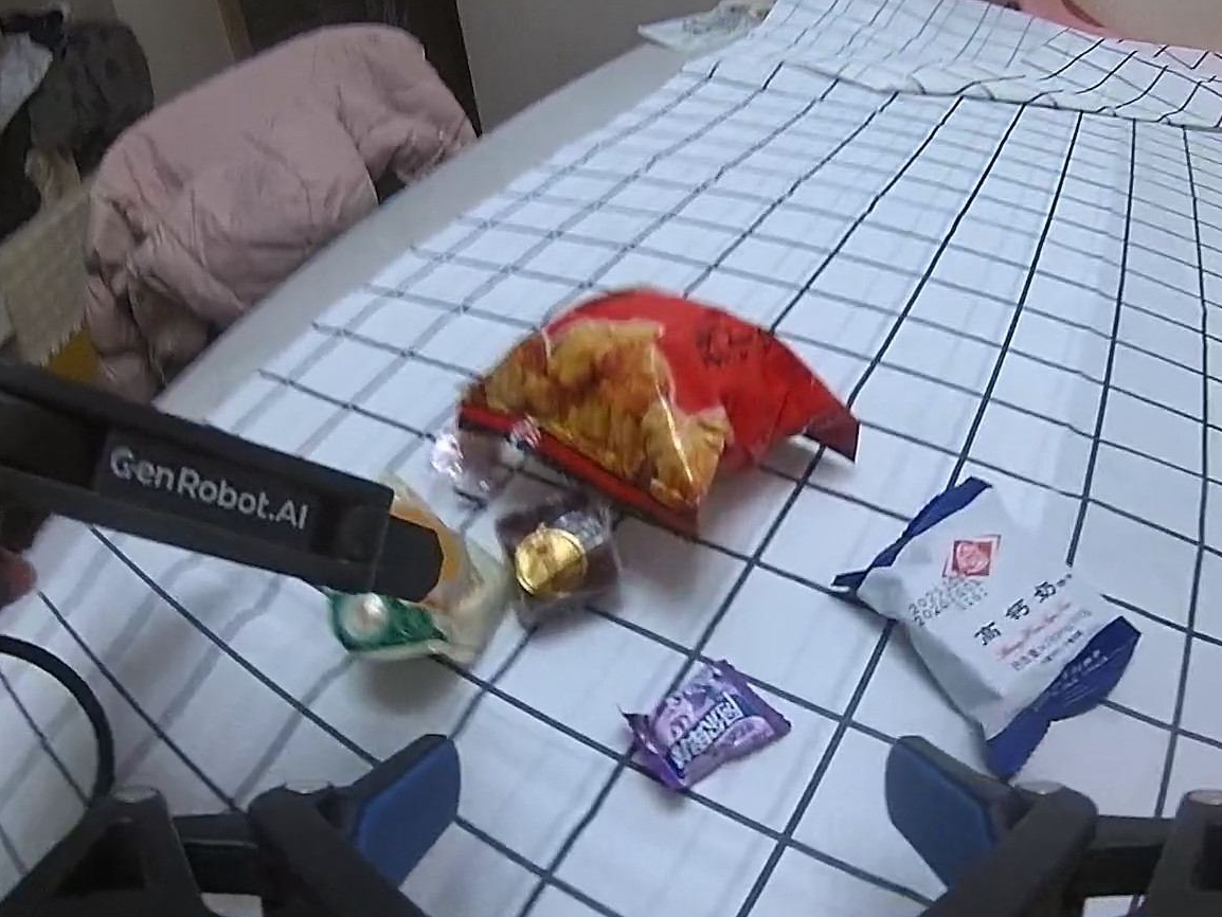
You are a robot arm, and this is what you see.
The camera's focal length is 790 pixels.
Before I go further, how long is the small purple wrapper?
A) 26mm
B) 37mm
B
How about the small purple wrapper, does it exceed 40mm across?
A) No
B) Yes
A
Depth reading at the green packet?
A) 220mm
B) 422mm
A
